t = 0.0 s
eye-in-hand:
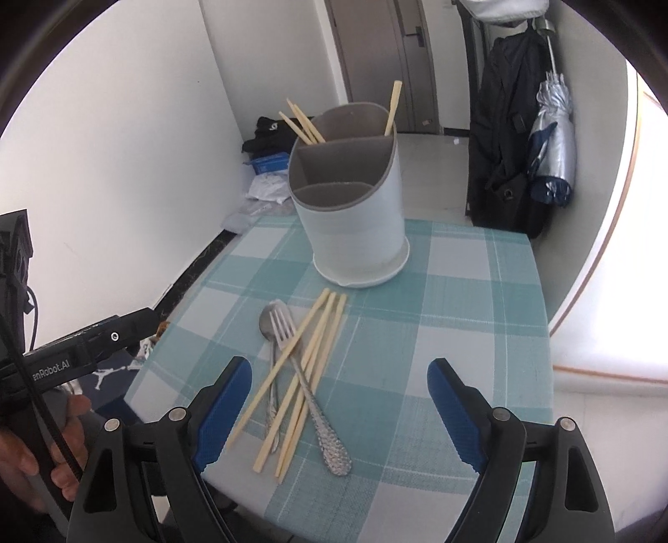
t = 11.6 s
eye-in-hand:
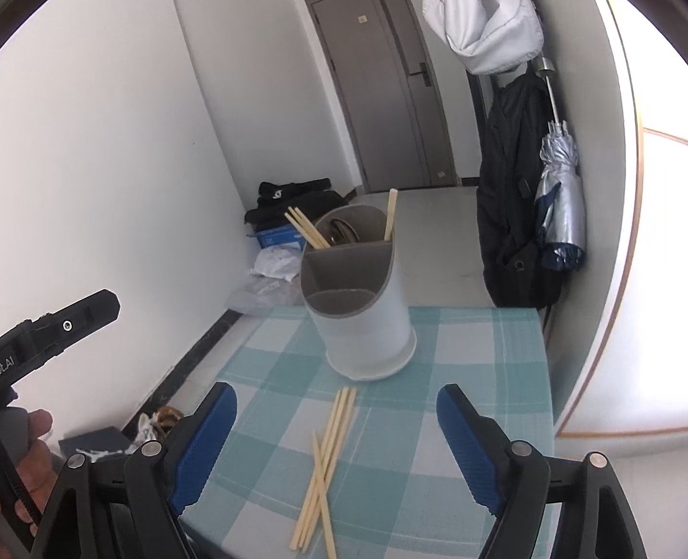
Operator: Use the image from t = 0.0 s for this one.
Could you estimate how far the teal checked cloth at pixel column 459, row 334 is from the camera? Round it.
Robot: 0.22 metres
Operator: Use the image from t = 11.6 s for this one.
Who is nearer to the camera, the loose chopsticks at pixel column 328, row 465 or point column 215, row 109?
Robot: The loose chopsticks at pixel column 328, row 465
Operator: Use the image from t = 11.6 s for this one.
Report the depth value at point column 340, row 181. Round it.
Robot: 2.43 metres
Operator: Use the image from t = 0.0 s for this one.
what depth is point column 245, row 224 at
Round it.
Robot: 1.12 metres
